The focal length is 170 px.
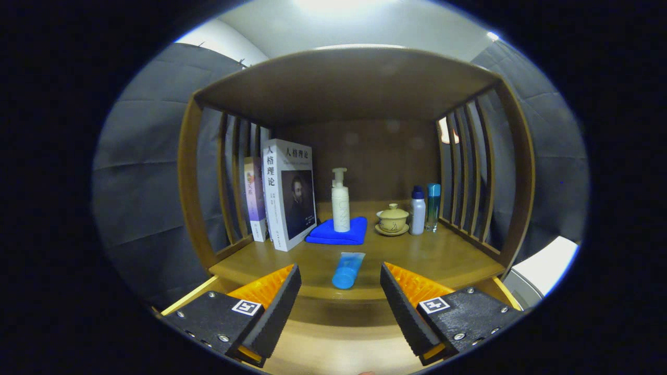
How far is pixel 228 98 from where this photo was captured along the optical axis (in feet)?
0.755

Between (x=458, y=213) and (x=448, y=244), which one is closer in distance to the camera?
(x=448, y=244)

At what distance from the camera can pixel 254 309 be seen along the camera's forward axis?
0.062 metres

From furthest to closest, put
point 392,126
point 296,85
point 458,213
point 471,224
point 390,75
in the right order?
point 392,126 > point 458,213 > point 471,224 > point 296,85 > point 390,75

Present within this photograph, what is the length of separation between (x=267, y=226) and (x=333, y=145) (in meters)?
0.330

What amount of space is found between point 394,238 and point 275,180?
30.2cm

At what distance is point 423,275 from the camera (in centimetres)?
21.6

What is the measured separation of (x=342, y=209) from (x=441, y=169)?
0.325 metres

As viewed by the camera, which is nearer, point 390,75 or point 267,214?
point 390,75

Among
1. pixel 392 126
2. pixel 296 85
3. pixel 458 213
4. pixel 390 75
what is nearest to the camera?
pixel 390 75

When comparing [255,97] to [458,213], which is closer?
[255,97]

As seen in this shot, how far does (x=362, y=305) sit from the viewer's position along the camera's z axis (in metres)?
0.178

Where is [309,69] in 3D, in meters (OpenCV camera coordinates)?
(-0.044, -0.221, 0.190)

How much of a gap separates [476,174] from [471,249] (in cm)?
18.0

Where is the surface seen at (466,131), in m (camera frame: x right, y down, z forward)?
(0.292, -0.164, 0.281)

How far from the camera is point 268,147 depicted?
0.317 m

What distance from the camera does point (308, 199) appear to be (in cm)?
43.7

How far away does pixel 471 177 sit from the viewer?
11.61 inches

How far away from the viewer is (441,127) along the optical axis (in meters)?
0.407

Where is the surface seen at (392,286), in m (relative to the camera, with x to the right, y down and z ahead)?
(0.040, 0.078, 0.105)

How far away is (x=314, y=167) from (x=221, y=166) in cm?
28.3

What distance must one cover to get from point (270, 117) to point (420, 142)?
0.448 meters

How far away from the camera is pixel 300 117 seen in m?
0.430
